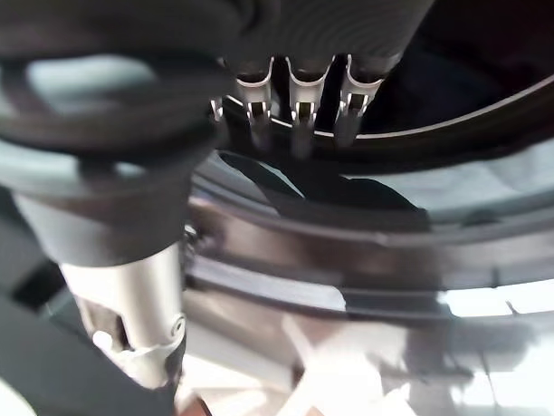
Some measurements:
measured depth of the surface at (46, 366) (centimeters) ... 13.3
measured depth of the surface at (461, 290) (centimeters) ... 17.8
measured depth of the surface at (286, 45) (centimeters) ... 6.6
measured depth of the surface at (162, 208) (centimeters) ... 6.4
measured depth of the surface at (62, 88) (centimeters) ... 4.1
